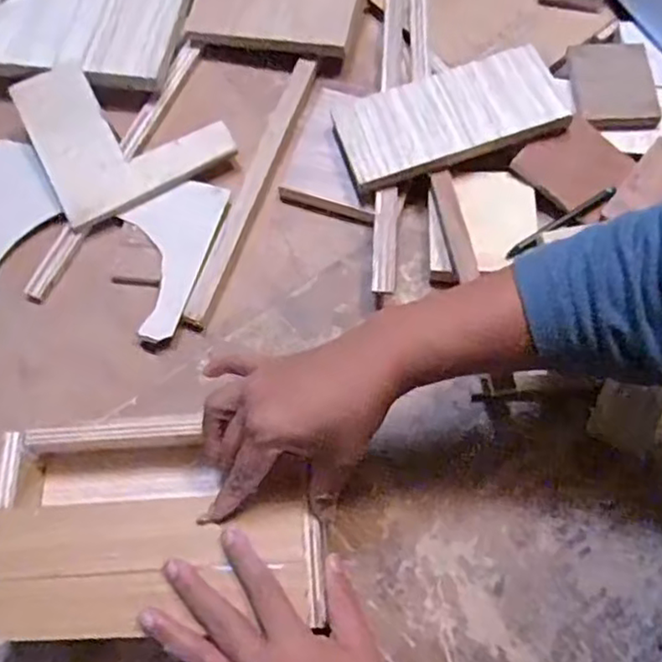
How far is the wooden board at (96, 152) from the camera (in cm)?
59.4
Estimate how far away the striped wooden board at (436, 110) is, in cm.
57.1
